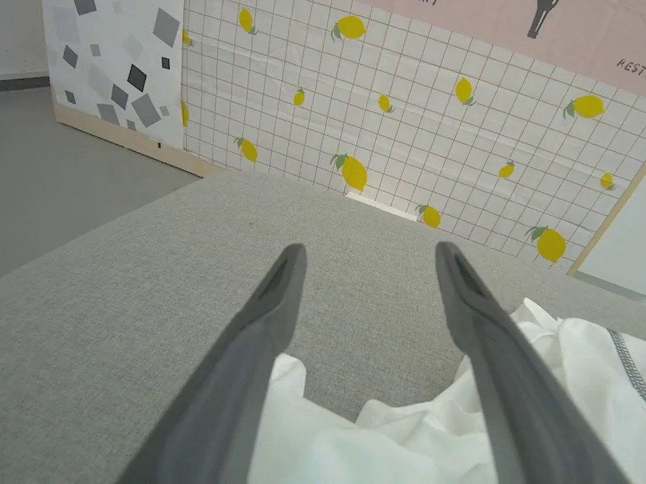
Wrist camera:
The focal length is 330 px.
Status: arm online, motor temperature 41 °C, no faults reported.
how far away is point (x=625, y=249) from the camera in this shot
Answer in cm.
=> 91.2 centimetres
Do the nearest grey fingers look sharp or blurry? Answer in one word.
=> Blurry
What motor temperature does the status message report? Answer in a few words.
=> 41 °C
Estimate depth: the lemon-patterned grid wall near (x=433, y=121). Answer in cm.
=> 81.3 centimetres
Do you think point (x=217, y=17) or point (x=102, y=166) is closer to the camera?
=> point (x=217, y=17)
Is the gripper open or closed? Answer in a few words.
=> It is open.
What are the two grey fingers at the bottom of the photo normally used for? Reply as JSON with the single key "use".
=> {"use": "gripping and picking up objects"}
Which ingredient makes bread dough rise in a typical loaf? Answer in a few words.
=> Yeast
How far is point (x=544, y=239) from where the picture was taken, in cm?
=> 85.4 centimetres
